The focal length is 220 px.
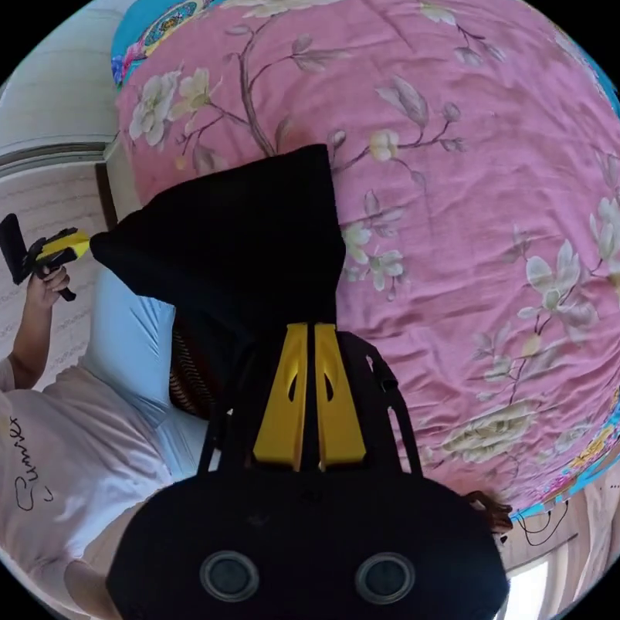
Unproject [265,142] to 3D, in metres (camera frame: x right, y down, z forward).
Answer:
(-0.041, -0.161, 0.171)

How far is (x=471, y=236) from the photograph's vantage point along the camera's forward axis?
0.538ft

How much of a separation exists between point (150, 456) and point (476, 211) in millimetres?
690

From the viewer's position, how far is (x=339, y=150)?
6.36 inches

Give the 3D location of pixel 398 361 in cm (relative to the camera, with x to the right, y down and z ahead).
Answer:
(10.4, 5.9, 23.7)

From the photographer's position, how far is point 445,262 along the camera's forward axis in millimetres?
180

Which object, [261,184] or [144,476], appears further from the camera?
[144,476]

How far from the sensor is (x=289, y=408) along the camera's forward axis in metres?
0.07

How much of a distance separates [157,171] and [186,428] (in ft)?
1.86

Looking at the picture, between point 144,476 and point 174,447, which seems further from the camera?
point 174,447

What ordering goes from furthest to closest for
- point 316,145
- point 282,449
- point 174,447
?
point 174,447 > point 316,145 > point 282,449

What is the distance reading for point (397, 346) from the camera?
22.8 centimetres

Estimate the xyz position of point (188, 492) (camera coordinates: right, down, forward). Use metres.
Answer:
(-0.032, 0.047, 0.039)

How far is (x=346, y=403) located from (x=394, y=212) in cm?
16.7

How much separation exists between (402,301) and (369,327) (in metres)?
0.04

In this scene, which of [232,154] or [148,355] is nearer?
[232,154]

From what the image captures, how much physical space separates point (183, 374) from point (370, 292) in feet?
1.72

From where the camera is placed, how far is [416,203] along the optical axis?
165mm

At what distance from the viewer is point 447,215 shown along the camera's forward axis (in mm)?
162

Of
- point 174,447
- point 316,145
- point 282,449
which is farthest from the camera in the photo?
point 174,447

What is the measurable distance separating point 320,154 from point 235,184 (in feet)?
0.28

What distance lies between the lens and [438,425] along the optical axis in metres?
0.26

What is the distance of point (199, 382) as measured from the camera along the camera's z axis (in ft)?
1.70
